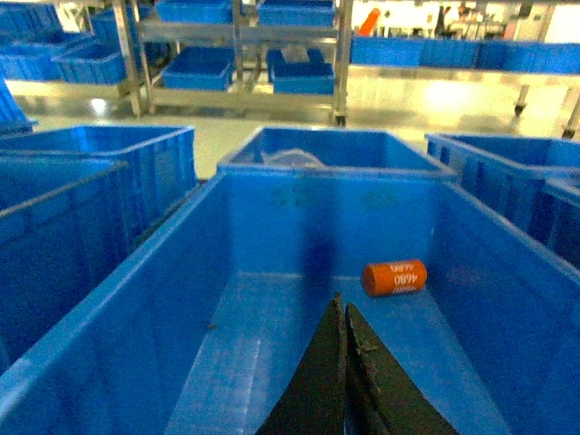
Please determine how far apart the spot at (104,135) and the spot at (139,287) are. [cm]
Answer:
88.0 cm
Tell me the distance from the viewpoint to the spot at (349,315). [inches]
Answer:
3.5 in
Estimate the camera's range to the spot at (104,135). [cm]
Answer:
97.3 cm
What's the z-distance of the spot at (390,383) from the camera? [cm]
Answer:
6.8 cm
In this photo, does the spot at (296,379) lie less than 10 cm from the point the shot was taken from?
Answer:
Yes
